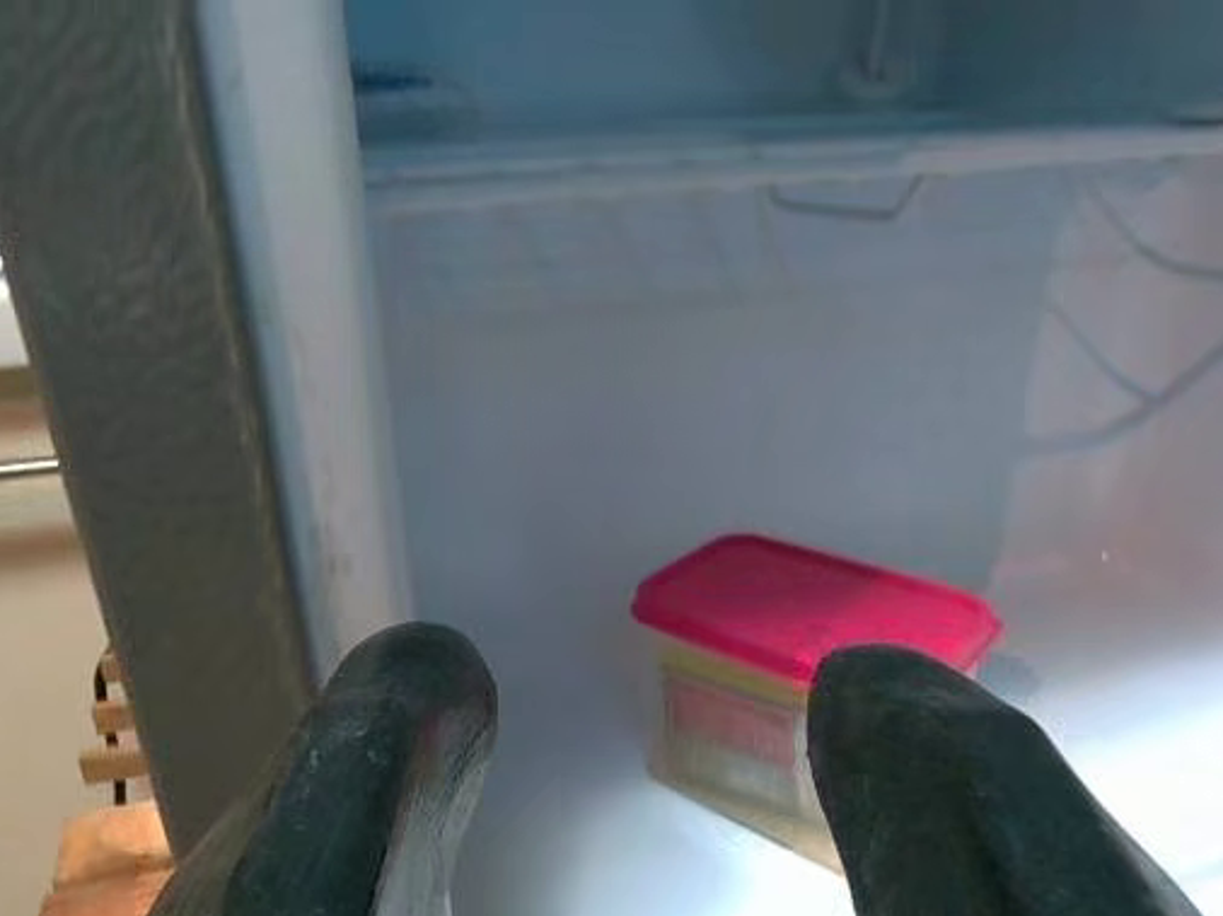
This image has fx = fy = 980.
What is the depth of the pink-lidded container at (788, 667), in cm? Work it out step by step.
True size ≈ 9.0 cm
Endpoints: (715, 809), (845, 558)
Size in the image = sqrt((845 - 715)^2 + (809 - 558)^2) = 283 px
Depth = focal length * true size / size in the image = 980 * 9.0 / 283 = 31.2 cm
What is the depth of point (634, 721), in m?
0.343
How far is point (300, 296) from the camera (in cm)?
10.7
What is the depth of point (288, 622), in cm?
12.3
